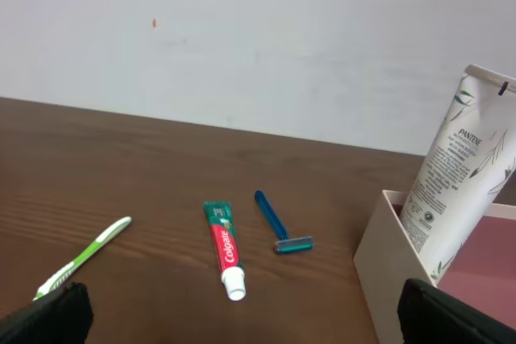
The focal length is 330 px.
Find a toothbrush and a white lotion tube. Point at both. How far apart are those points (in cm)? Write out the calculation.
Toothbrush: at (59, 277), depth ~ 28.9 cm
White lotion tube: at (501, 112), depth ~ 20.6 cm
Offset across the image ~ 35.2 cm
Depth offset = 28.9 - 20.6 = 8.3 cm
Distance = sqrt(offset across the image**2 + depth offset**2) = sqrt(35.2**2 + 8.3**2) = 36.2 cm
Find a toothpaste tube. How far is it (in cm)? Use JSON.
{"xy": [216, 207], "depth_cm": 39.2}
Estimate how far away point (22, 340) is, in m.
0.066
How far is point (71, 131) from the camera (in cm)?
55.0
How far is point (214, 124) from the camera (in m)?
0.622
